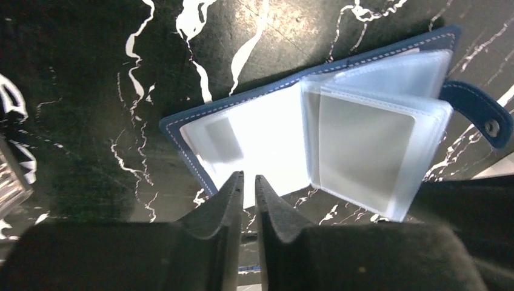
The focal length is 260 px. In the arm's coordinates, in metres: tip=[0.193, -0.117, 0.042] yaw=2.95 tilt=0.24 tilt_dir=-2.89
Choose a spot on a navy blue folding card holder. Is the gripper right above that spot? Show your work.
Navy blue folding card holder: pixel (470, 101)
Spot straight below the gripper: (240, 150)
Error right in the picture ≈ 0.134 m
Error up in the picture ≈ 0.031 m
Picture right, in the arm's axes = (cos(yaw), sin(yaw)) = (cos(2.95), sin(2.95)) = (-0.982, 0.190)
Picture up, in the arm's axes = (-sin(yaw), cos(yaw)) = (-0.190, -0.982)
Move = error right · picture right + error up · picture up = 0.134 · (-0.982, 0.190) + 0.031 · (-0.190, -0.982) = (-0.137, -0.005) m
New position = tip + move = (0.193, -0.117) + (-0.137, -0.005) = (0.056, -0.122) m
Length of the move = √((-0.137)² + (-0.005)²) = 0.137 m
Lined up (within 0.02 m)? 0.137 ≥ 0.02, so no
